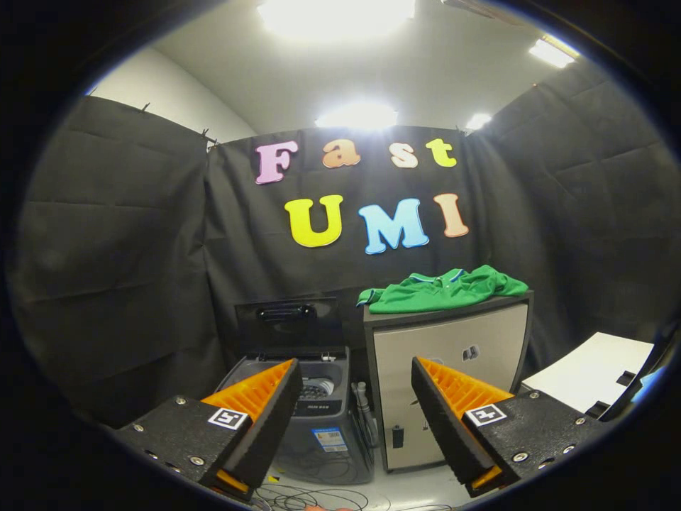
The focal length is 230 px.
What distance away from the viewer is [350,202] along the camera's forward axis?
49.80 inches

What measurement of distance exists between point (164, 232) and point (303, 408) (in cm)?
93.3

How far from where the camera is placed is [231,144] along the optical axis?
115.4cm

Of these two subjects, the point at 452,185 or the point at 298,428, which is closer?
the point at 298,428

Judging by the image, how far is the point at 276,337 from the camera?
71.0 centimetres

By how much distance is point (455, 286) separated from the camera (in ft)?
1.569

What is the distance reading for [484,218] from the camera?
3.863 ft

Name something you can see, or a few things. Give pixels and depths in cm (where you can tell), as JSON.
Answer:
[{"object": "small grey top-loading washing machine", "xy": [318, 419], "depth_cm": 42.4}, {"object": "striped collar", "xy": [456, 275]}]

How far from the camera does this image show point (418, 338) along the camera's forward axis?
0.412m

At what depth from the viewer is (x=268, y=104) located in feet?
6.208

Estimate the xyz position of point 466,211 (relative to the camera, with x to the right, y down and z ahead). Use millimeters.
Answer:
(737, -311, 1209)

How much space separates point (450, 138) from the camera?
52.03 inches

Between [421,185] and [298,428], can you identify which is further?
[421,185]

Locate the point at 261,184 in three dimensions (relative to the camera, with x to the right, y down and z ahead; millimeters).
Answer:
(-450, -457, 1206)

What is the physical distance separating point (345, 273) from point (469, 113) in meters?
2.710

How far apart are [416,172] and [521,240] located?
2.511 feet

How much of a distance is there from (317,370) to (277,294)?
591mm
